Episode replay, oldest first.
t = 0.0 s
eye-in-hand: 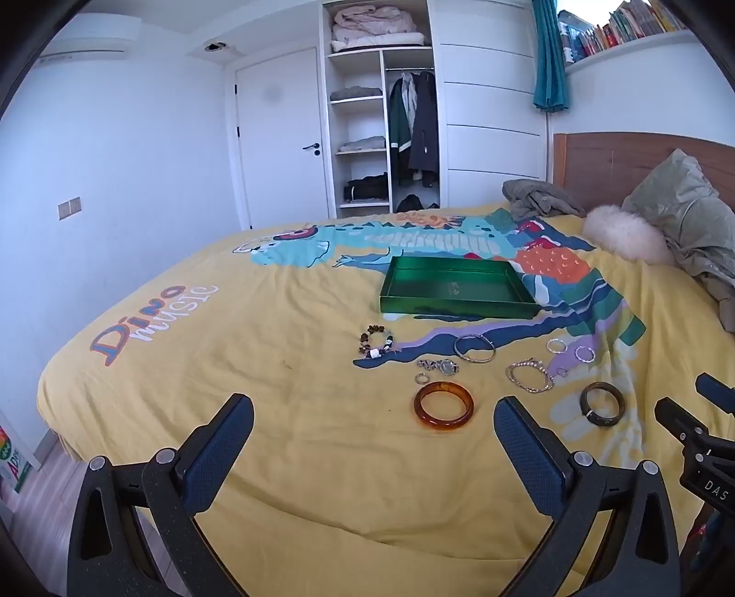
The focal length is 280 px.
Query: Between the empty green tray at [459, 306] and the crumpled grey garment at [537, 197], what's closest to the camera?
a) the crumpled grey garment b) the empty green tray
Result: b
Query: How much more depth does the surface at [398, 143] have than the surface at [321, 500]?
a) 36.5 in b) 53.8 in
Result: b
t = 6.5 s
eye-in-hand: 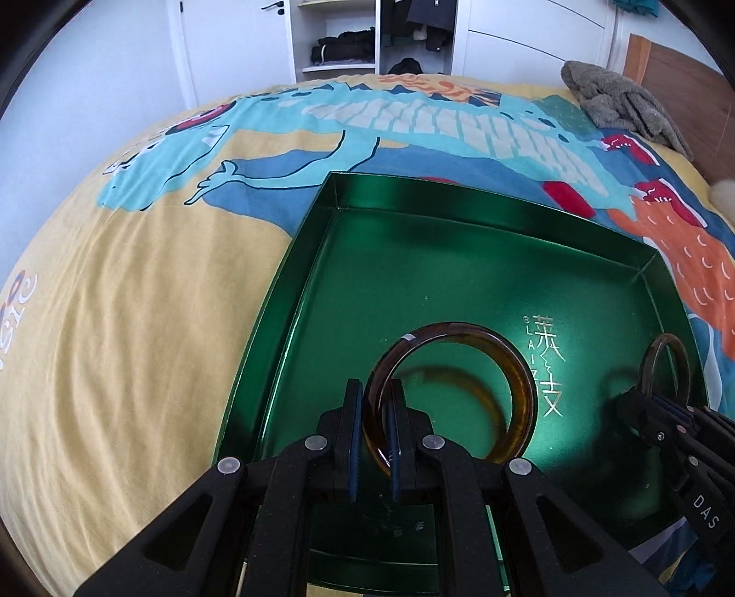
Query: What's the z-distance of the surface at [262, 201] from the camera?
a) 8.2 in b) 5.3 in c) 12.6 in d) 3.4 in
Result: a
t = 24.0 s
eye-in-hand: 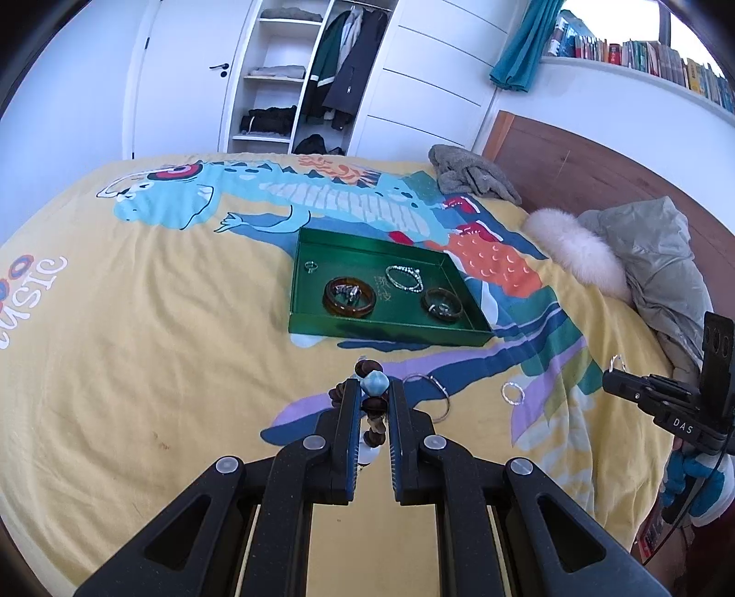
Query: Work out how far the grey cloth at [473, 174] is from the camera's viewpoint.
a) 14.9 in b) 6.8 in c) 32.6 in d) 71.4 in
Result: c
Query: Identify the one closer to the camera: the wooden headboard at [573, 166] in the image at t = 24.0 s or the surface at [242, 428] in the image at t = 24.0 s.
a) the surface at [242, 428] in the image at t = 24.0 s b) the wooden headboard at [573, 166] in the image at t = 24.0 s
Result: a
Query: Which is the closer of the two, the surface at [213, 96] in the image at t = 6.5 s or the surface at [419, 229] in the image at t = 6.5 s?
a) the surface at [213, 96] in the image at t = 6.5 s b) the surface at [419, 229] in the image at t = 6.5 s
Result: b
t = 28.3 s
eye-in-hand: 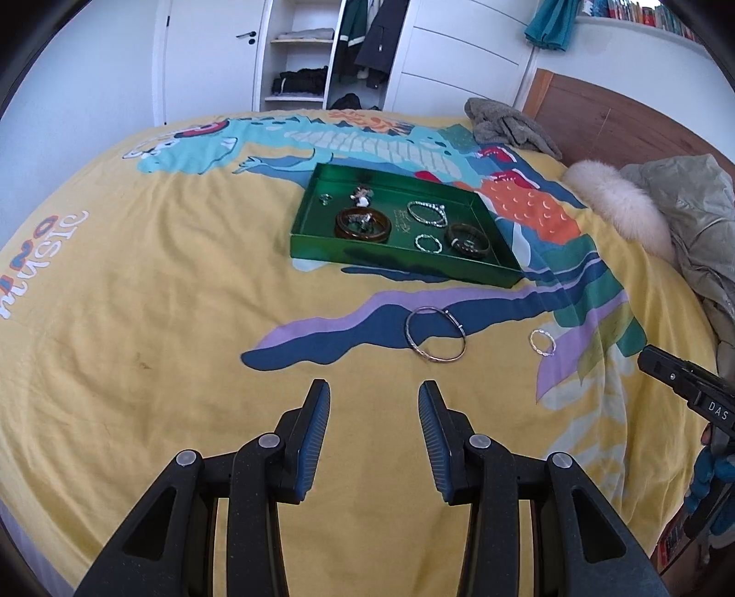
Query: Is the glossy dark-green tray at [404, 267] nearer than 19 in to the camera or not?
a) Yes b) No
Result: a
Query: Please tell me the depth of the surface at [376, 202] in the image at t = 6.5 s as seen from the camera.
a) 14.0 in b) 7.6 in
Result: b
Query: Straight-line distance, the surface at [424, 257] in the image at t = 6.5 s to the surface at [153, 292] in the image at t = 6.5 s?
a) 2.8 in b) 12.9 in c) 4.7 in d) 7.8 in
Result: d
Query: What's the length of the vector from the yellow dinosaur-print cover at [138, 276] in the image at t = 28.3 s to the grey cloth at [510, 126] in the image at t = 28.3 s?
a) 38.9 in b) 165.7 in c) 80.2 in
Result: a
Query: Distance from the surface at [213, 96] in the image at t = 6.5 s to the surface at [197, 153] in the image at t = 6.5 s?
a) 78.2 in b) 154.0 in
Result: a
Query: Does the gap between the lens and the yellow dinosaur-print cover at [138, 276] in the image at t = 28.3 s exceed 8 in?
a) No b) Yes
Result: b
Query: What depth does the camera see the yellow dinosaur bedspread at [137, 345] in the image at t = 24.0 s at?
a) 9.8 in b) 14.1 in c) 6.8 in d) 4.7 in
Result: a
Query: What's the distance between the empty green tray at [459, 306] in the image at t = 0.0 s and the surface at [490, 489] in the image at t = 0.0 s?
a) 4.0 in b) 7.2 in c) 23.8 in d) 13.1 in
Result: d
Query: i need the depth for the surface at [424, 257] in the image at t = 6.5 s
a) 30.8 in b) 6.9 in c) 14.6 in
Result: b
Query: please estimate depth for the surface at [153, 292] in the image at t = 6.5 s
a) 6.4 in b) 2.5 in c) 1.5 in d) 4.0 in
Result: a
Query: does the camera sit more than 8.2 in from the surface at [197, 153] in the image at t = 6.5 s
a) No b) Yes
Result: b
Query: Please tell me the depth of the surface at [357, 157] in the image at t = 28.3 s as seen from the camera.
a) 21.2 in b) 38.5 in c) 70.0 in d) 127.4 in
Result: a
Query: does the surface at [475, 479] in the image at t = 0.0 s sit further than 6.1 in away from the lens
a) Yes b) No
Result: a
